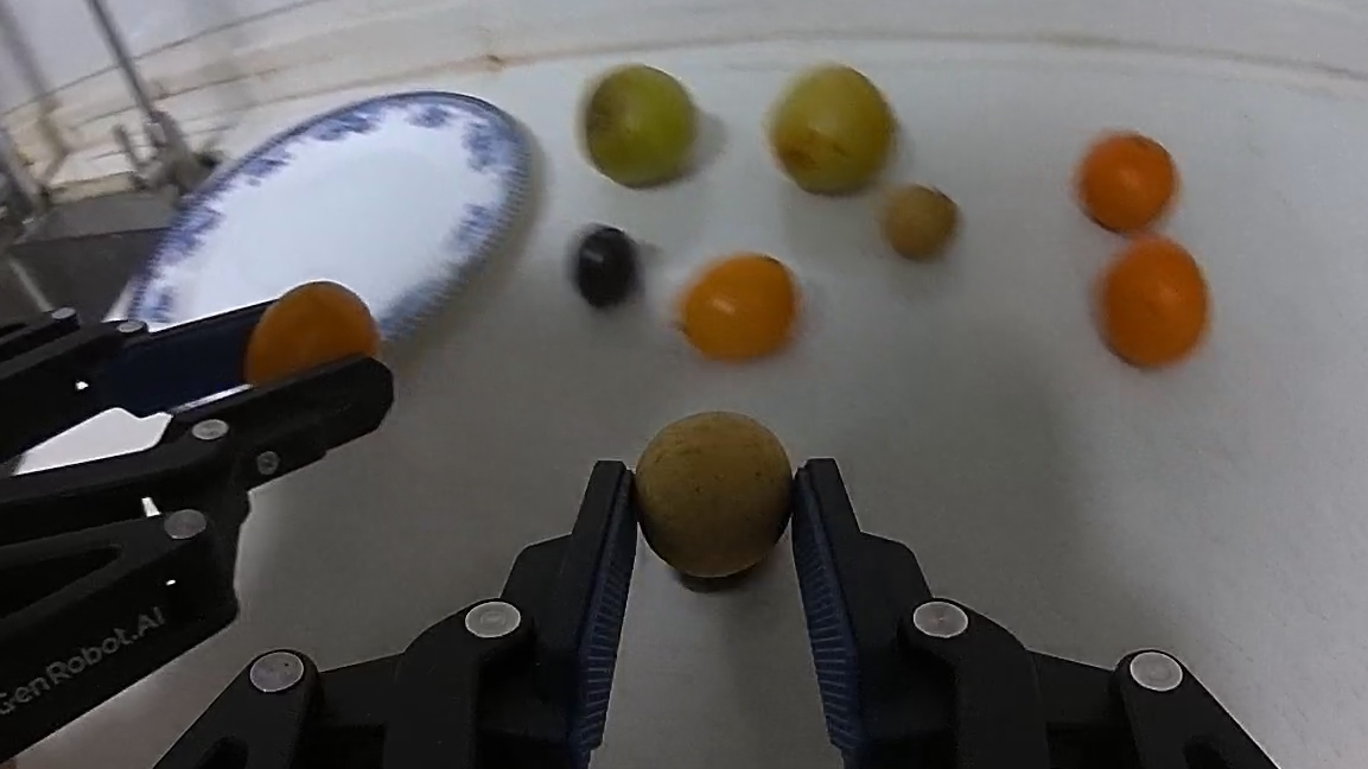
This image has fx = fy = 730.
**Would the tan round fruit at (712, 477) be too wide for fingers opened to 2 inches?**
no

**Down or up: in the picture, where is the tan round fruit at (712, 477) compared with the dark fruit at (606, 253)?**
down

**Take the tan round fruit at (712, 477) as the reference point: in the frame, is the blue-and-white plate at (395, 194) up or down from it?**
up

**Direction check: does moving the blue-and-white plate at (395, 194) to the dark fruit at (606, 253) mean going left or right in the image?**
right

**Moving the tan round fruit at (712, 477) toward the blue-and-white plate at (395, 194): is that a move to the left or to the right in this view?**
left

